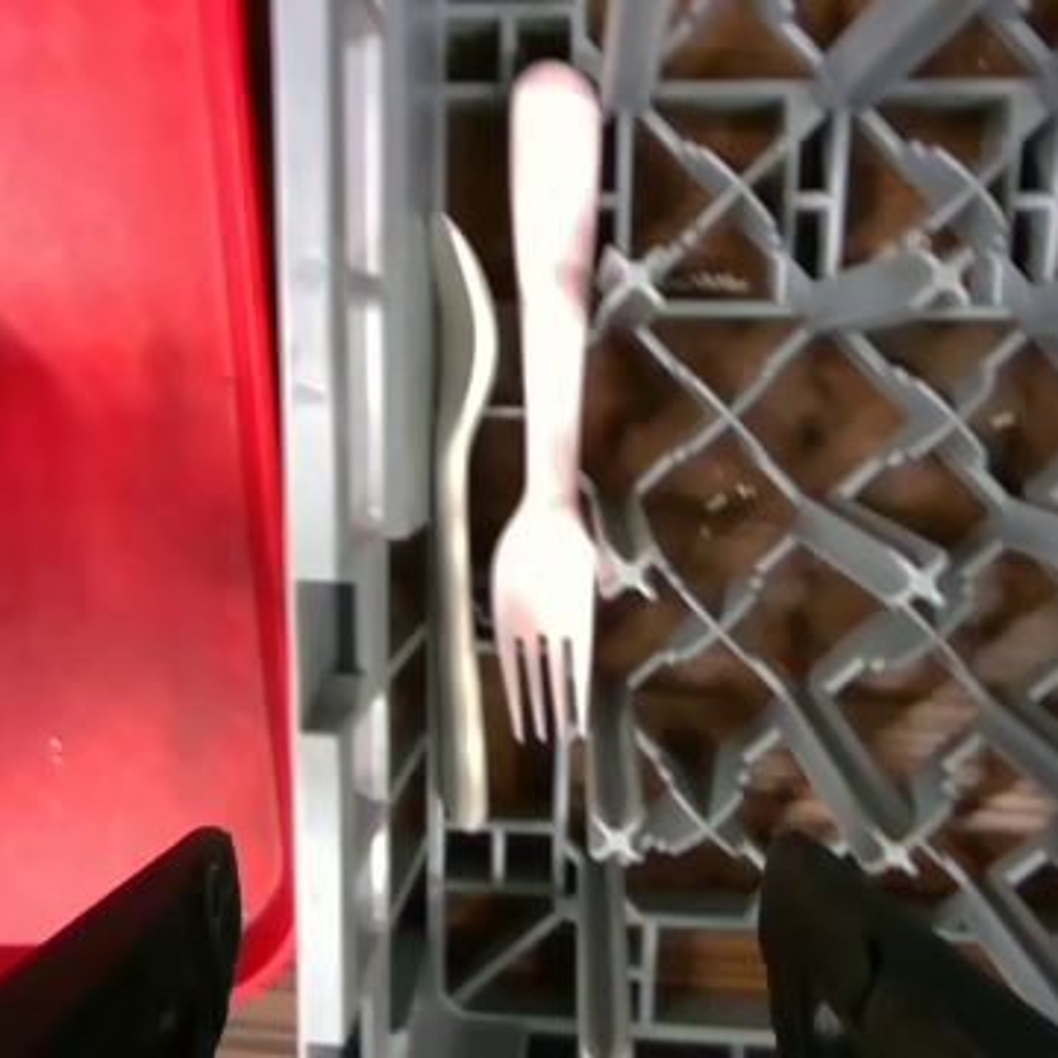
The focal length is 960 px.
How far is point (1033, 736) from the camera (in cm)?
22.5
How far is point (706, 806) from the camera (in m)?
0.245
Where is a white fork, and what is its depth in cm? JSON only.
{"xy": [545, 553], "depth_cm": 22.5}
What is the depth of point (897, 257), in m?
0.173
